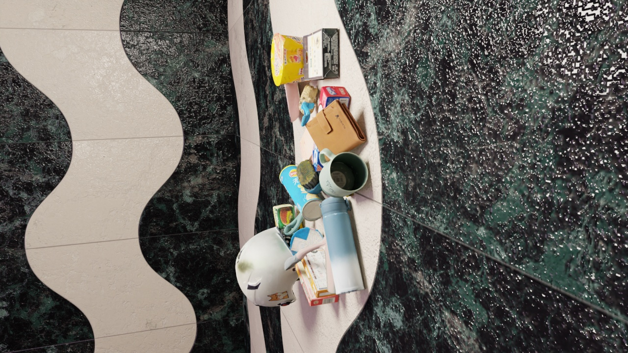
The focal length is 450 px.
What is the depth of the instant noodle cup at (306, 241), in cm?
129.6
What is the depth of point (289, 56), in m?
1.145
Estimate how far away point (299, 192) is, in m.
1.245
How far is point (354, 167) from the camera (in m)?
0.919
